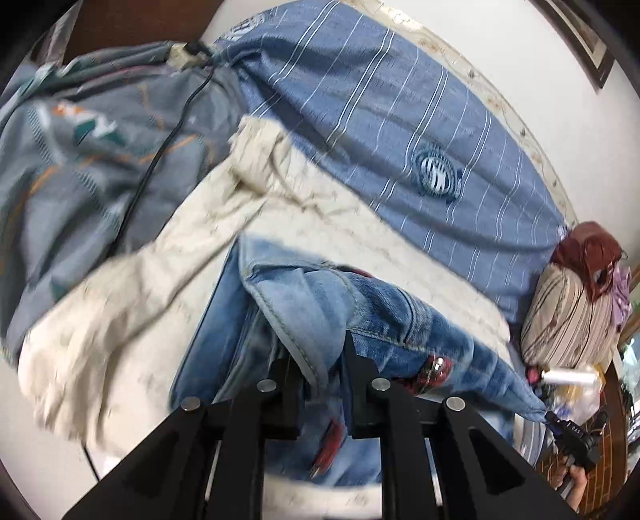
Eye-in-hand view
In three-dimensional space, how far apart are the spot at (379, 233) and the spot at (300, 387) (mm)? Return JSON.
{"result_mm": 433}
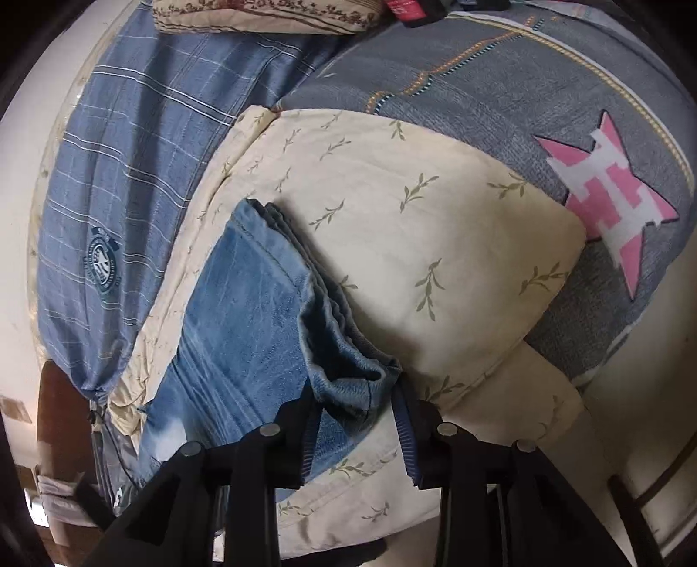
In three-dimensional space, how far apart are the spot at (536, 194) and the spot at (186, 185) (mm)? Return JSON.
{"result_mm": 470}
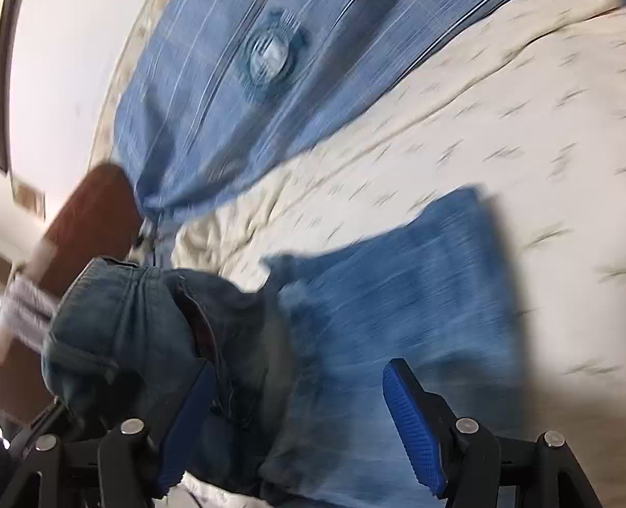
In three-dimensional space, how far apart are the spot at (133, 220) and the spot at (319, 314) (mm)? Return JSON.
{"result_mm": 1042}
